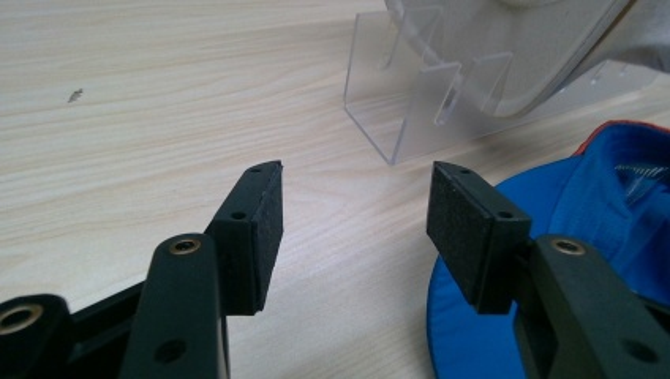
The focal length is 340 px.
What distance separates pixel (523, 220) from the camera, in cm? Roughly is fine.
Close to 8 centimetres.
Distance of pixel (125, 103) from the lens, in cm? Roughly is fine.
23 centimetres from the camera.
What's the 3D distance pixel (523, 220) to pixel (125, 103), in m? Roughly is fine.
Around 0.25 metres, point to point.
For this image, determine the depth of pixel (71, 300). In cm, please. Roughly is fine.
The depth is 15 centimetres.
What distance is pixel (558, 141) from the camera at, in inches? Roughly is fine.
Maybe 10 inches.
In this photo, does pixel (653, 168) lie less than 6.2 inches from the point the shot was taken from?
no
